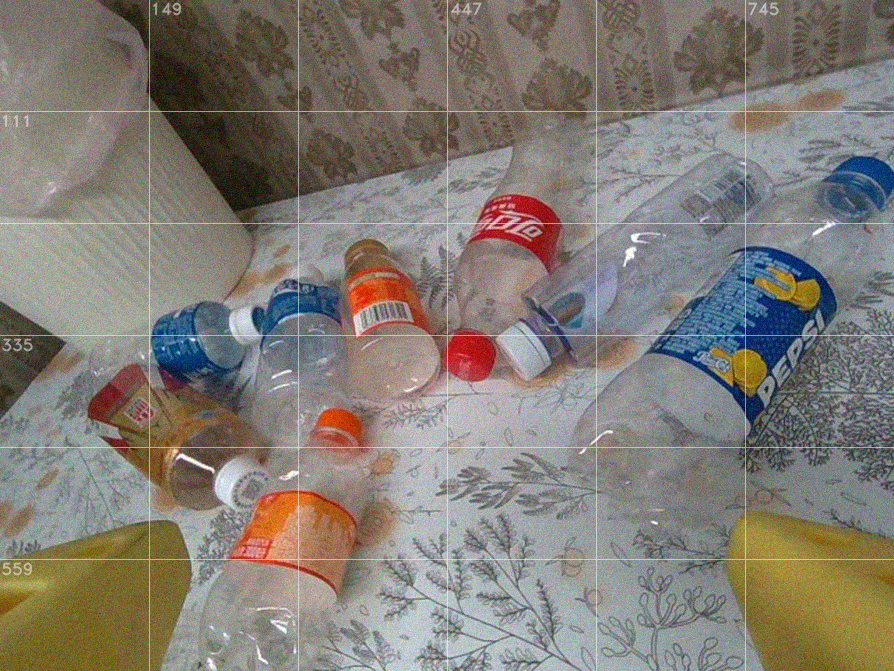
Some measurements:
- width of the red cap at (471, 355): 31 mm.
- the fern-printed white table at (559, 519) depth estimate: 276 mm.
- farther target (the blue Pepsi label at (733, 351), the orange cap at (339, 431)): The orange cap.
